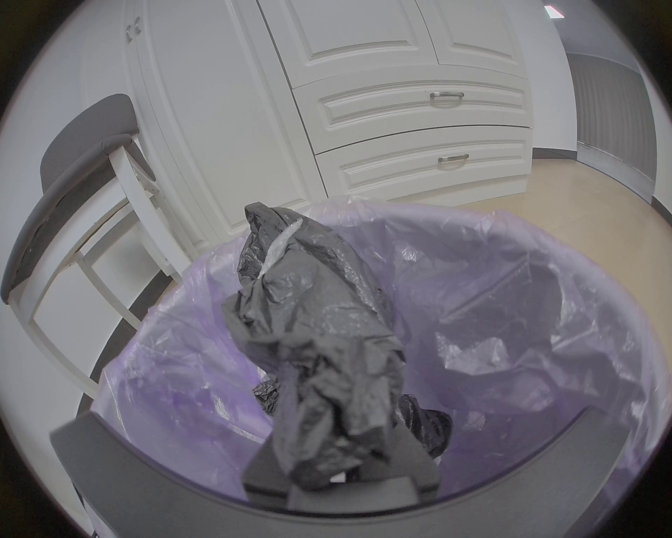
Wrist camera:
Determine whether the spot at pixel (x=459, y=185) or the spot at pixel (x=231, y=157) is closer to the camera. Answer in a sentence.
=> The spot at pixel (x=231, y=157) is closest.
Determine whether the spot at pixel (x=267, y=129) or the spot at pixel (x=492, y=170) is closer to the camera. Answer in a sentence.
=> The spot at pixel (x=267, y=129) is closest.
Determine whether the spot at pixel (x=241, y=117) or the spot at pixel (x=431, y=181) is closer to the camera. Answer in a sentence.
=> The spot at pixel (x=241, y=117) is closest.
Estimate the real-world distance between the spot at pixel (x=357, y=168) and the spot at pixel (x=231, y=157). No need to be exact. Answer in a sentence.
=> The distance is about 354 millimeters.
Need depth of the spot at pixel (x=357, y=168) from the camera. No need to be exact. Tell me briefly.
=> Close to 458 millimeters.
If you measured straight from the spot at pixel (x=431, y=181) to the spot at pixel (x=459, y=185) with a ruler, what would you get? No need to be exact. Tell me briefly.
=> 111 millimeters or so.
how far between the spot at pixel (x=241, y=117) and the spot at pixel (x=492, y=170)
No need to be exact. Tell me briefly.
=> 779 millimeters
